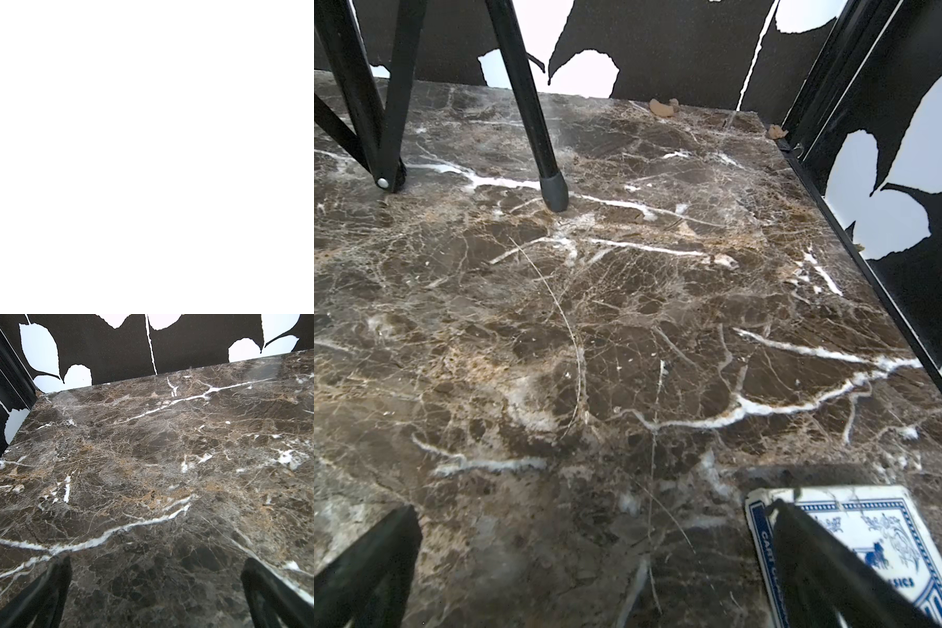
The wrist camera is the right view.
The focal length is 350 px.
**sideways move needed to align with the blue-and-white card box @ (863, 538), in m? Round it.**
Approximately 0.11 meters right.

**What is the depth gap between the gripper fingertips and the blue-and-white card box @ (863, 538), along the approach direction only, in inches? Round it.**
Close to 1 inch.

